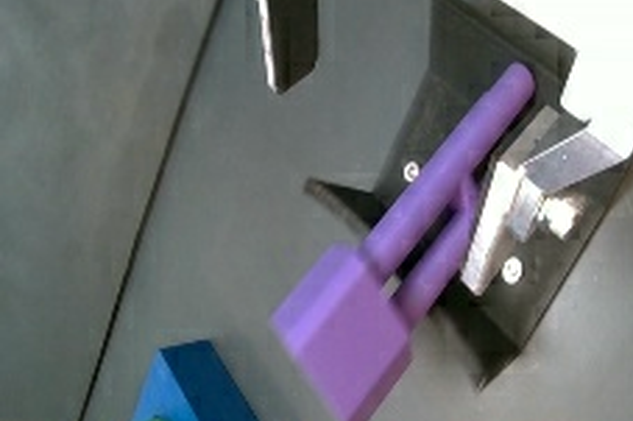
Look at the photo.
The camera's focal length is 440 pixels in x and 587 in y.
> The length of the long purple bar at pixel (389,246) is what? (in inches)
~4.2 inches.
> Checking: how far is the long purple bar at pixel (389,246) from my camera right now? (in inches)
~7.4 inches.
